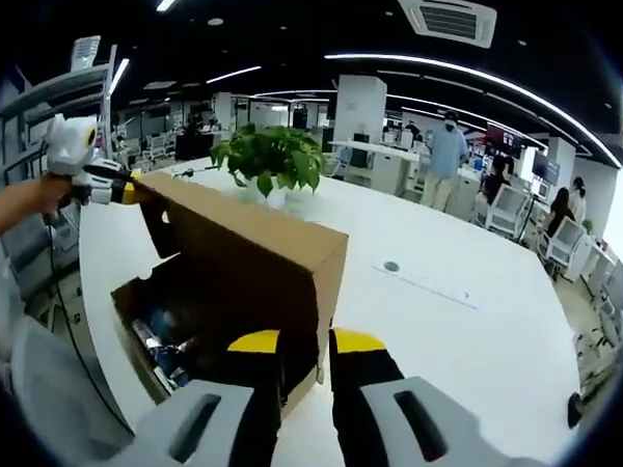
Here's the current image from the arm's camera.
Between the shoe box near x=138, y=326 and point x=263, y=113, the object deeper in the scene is point x=263, y=113.
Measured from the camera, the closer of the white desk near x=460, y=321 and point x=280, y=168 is the white desk near x=460, y=321.
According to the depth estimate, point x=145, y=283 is 280 millimeters from the camera.
